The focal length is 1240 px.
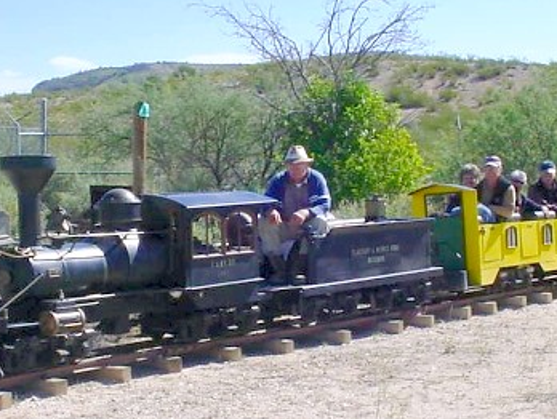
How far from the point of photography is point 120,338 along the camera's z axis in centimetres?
1511

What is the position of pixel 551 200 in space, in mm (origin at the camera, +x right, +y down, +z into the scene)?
(4576, -149, 20667)

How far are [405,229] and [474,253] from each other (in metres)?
1.60

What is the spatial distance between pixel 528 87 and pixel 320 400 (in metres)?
25.8

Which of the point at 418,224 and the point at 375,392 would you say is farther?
the point at 418,224

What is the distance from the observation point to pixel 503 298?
18844 mm

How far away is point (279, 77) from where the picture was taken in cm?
3272

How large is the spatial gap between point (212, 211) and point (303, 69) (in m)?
16.6

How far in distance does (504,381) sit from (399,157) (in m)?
14.1

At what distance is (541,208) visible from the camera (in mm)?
19813

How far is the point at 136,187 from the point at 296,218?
9.05 ft

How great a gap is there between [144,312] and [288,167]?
2874 mm

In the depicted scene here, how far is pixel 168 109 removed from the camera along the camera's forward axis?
100ft

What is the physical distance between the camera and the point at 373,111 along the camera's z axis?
2654cm

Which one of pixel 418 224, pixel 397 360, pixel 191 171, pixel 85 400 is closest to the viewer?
pixel 85 400

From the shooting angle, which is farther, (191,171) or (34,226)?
(191,171)

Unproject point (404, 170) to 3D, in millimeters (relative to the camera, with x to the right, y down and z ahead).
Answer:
(2643, -825, 26029)

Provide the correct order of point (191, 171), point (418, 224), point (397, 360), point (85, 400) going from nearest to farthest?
point (85, 400) < point (397, 360) < point (418, 224) < point (191, 171)

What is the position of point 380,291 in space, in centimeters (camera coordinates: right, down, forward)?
(138, 112, 1682)

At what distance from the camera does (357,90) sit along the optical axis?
26.5m

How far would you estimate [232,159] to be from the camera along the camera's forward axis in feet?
99.7

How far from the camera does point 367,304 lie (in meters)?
16.9
